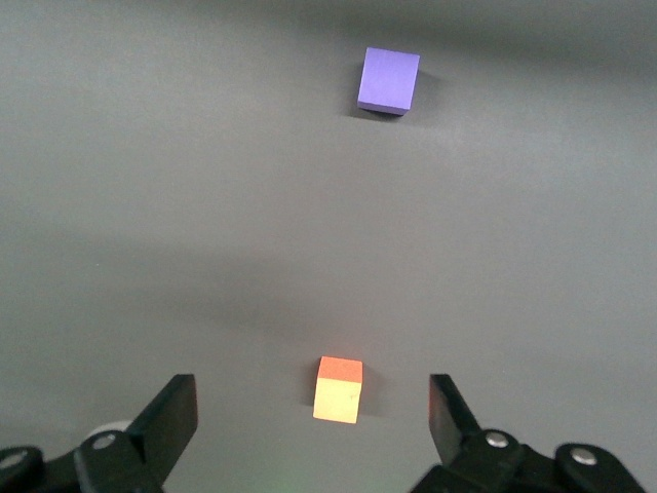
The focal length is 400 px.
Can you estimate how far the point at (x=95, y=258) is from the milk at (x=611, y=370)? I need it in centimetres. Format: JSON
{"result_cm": null}
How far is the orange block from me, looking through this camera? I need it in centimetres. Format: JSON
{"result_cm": 53.9}
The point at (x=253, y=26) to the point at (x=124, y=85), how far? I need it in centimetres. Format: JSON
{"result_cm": 19.1}
